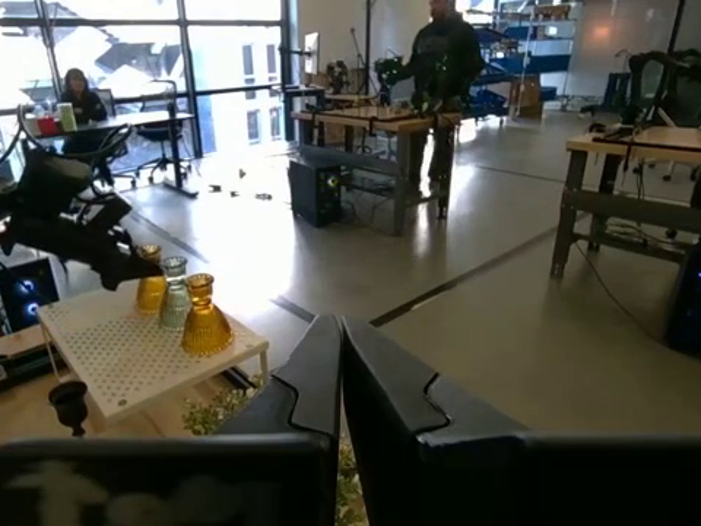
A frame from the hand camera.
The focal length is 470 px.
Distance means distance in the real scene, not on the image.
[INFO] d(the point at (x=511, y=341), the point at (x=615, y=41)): 3.9 m
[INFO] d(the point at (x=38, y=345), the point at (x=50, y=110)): 3.5 m
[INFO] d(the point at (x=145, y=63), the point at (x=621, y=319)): 4.2 m
